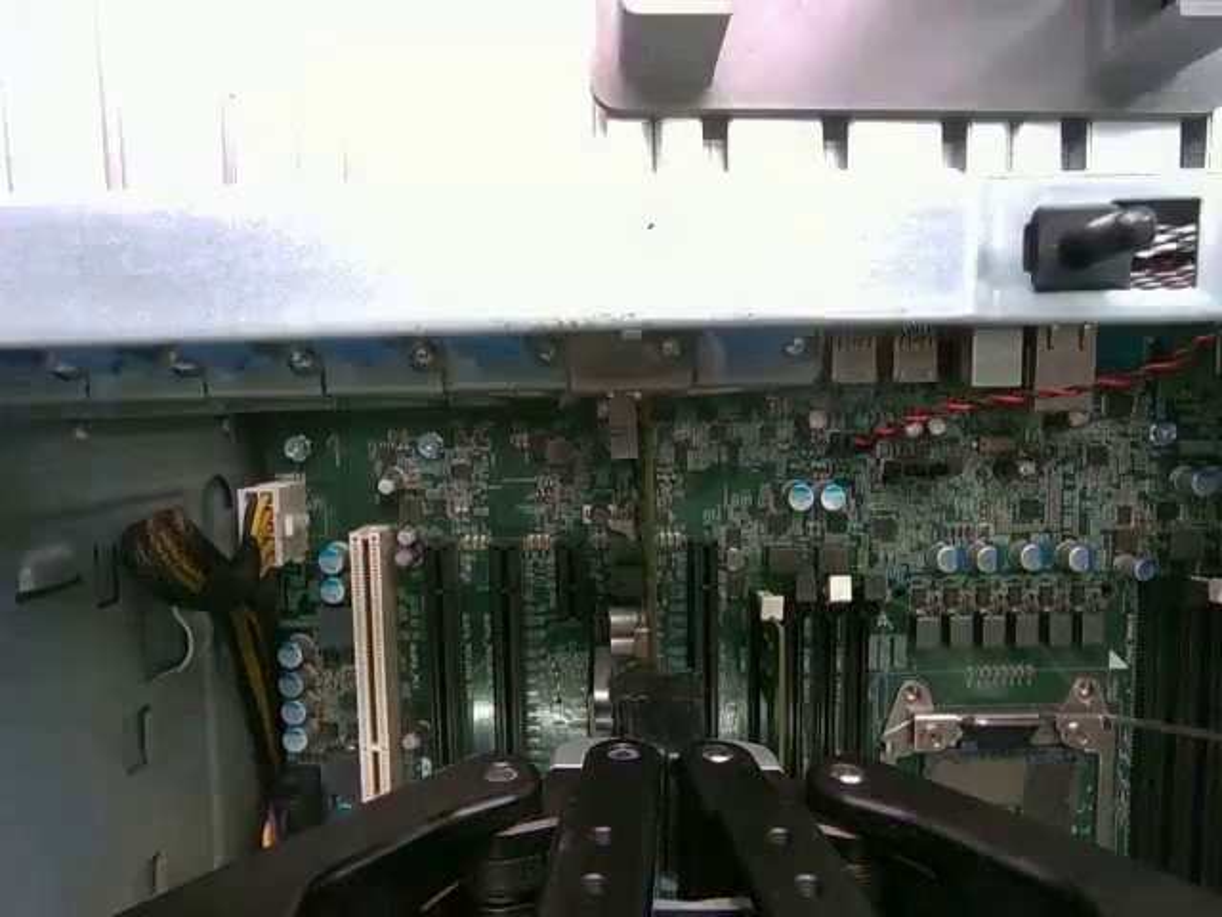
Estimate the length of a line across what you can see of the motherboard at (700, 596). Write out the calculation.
True size: about 27.8 cm
Opposite edges: (282, 603), (1158, 590)
Apparent size = sqrt((1158 - 282)^2 + (603 - 590)^2) = 876 px
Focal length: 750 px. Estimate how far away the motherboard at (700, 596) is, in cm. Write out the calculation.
Depth = focal length * true size / apparent size = 750 * 27.8 / 876 = 23.8 cm
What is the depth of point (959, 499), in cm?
23.5
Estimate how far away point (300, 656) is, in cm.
23.3
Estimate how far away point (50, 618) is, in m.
0.154
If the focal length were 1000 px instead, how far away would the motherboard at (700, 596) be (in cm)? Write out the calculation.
Depth = focal length * true size / apparent size = 1000 * 27.8 / 876 = 31.7 cm
